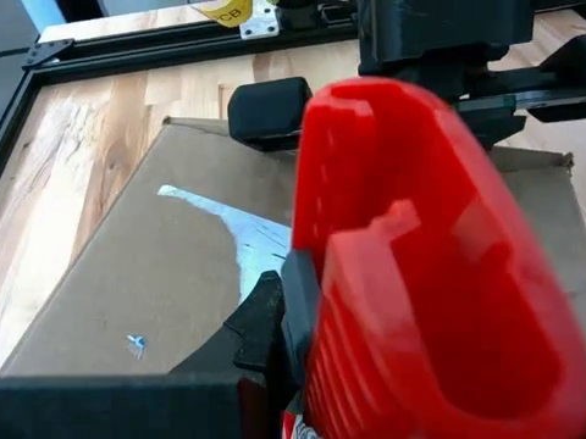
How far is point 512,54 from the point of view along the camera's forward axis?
46.8 centimetres

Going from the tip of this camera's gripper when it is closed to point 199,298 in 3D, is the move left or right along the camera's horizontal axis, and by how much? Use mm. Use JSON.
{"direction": "left", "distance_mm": 76}

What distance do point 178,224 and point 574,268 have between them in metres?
0.310

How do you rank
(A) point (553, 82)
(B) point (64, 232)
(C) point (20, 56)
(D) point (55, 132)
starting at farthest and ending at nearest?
(C) point (20, 56), (D) point (55, 132), (B) point (64, 232), (A) point (553, 82)

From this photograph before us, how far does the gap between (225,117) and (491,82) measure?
11.72 inches

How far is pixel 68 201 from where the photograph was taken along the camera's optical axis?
0.376 metres

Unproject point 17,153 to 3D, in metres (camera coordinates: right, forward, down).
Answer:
(-0.311, 0.425, -0.075)

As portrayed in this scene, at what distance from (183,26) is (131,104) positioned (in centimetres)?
14.9

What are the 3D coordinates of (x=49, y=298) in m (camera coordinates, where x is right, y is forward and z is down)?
(-0.199, 0.309, 0.064)

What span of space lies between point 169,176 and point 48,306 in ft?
0.515

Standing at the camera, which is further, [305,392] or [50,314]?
[50,314]

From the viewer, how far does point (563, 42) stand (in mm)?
474

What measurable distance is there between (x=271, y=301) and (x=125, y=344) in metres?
0.241

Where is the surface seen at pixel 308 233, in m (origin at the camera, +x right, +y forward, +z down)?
(0.003, 0.086, 0.003)

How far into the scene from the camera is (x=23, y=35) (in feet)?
7.763

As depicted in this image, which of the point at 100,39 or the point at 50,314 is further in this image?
the point at 100,39

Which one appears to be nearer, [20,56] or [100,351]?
[100,351]

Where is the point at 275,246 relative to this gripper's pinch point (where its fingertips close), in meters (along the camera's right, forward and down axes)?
(-0.019, 0.215, 0.002)

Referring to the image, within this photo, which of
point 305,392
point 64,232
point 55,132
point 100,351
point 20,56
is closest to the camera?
point 305,392

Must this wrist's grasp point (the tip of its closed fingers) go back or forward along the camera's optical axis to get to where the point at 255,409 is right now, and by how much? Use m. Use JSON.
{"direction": "back", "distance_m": 0.066}

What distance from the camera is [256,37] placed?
0.507m

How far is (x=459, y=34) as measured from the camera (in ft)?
0.485

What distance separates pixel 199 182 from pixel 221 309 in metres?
0.135

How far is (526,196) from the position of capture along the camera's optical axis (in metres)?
0.335

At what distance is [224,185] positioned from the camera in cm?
36.9

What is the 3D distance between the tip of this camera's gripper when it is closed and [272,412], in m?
0.046

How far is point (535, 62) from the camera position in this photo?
455 mm
